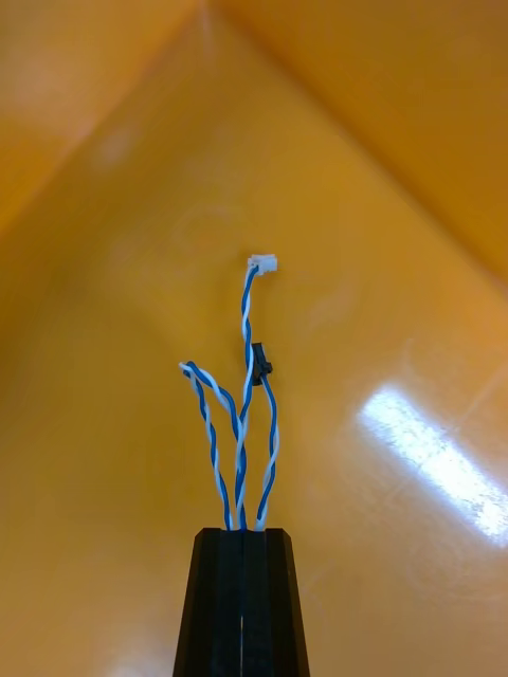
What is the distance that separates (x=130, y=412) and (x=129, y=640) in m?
0.077

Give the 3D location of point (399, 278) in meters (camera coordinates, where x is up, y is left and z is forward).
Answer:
(0.019, -0.050, 0.134)

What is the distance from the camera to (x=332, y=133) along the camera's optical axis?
13.0 cm

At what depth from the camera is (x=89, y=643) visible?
13.6 cm

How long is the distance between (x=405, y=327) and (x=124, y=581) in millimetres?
123

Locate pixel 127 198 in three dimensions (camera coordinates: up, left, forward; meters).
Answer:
(0.043, 0.036, 0.128)

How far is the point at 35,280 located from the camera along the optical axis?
128 millimetres

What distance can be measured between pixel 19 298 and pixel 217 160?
0.075 metres

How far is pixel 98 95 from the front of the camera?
0.395 feet

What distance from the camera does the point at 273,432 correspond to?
134 mm

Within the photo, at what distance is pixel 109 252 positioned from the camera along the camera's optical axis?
12.9 cm

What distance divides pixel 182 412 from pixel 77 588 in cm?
6.8

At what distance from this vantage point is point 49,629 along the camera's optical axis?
135 mm

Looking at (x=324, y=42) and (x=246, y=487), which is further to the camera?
(x=246, y=487)

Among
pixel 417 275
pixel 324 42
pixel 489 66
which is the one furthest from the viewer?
pixel 417 275

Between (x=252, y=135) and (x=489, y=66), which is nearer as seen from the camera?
(x=489, y=66)

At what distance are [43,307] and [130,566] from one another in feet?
0.288

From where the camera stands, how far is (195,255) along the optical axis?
130 mm

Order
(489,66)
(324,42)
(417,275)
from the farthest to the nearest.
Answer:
(417,275), (324,42), (489,66)

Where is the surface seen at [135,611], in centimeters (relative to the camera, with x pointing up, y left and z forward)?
(-9.0, 3.6, 13.6)

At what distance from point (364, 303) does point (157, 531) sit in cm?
10.0

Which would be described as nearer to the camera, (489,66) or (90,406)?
(489,66)

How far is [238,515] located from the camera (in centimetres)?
13.4
